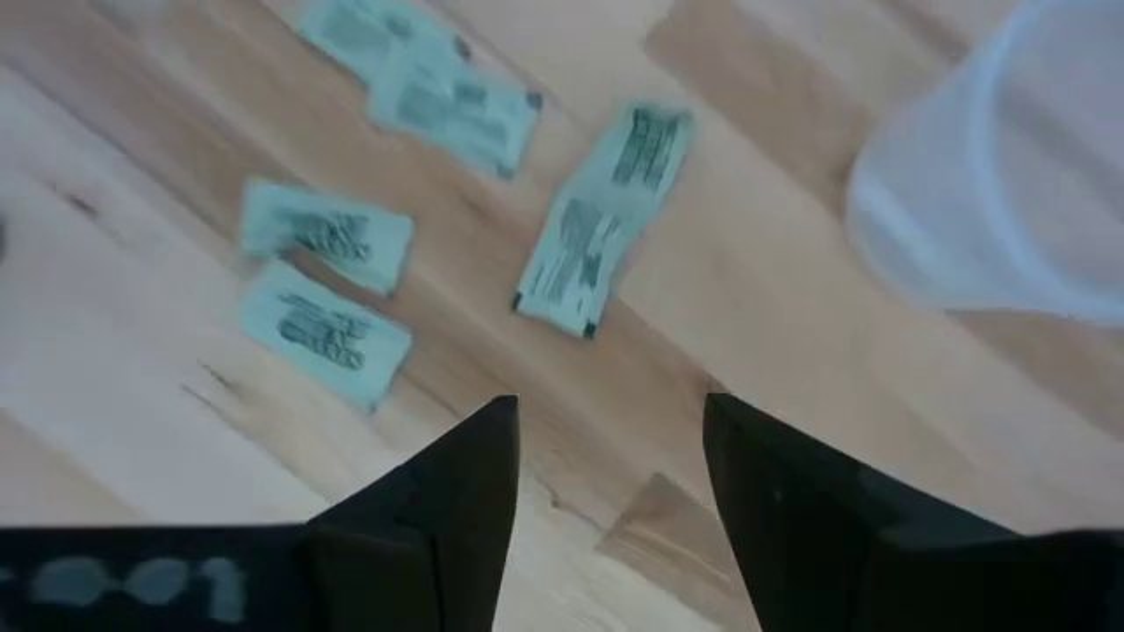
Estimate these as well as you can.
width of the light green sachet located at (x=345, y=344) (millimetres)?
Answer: 30 mm.
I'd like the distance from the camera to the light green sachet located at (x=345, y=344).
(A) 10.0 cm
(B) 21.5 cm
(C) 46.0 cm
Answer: B
